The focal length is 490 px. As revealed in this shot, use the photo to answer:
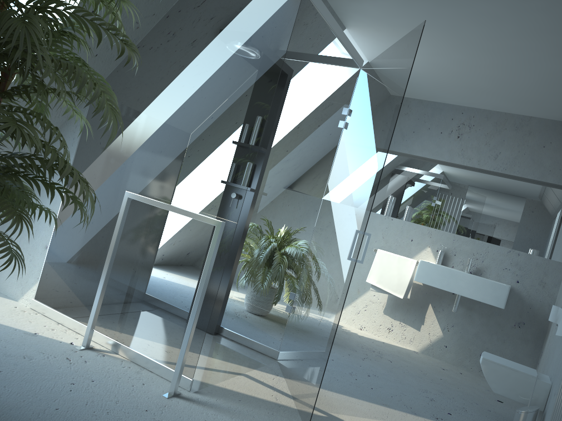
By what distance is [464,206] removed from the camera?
16.4 ft

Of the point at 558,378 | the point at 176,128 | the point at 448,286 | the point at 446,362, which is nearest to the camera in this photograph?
the point at 176,128

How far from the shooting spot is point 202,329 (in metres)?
2.45

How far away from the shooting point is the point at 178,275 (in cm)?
255

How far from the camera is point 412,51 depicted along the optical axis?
2395 mm

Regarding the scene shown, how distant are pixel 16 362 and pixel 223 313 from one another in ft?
5.03

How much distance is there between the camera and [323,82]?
11.3 ft

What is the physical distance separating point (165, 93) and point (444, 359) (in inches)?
145

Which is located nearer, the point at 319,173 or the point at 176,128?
the point at 176,128

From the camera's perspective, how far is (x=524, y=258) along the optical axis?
4.59 meters

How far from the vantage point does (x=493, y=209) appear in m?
4.87

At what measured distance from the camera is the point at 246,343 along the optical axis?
11.3 ft

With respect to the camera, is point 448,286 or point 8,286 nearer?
point 8,286

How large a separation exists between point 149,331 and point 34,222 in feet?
3.63

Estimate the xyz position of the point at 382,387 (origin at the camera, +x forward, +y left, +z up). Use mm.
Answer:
(3411, -702, -1224)

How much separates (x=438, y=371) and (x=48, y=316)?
10.5 ft

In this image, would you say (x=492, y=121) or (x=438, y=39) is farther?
(x=492, y=121)

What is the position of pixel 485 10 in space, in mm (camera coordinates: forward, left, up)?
(3002, -1244, 1219)

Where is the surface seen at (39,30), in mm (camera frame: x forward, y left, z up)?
(1276, 623, 464)

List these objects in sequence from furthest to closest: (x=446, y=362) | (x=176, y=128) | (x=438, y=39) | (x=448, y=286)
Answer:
(x=446, y=362)
(x=448, y=286)
(x=438, y=39)
(x=176, y=128)

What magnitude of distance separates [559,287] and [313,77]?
9.75 ft

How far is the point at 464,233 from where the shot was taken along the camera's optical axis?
195 inches

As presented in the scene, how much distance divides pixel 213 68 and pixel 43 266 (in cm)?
157
